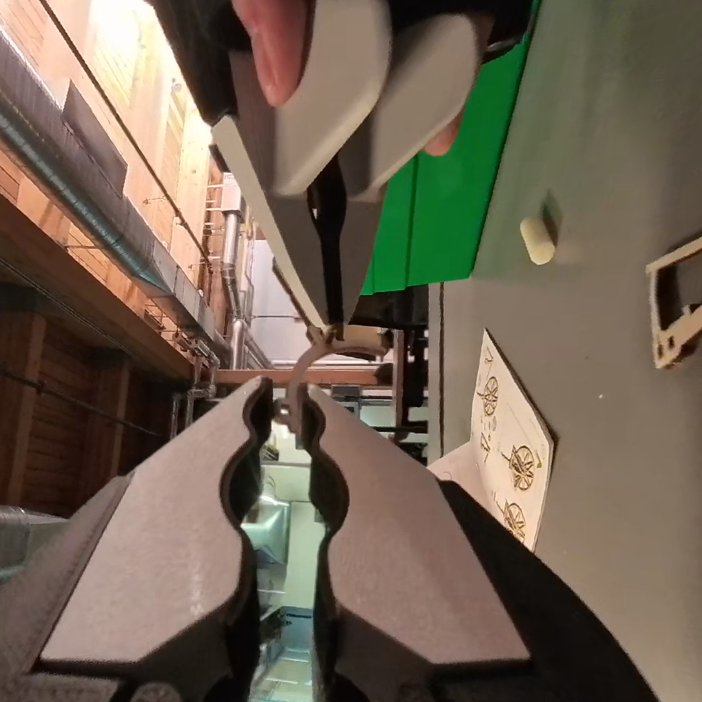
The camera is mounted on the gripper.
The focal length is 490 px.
The depth of pixel (354, 462) exceeds that of pixel (344, 544) by 2.2 cm.
In camera coordinates, pixel (402, 40) has a depth of 14.6 cm.
Of pixel (96, 430) and pixel (447, 336), the one sitting further away is pixel (96, 430).
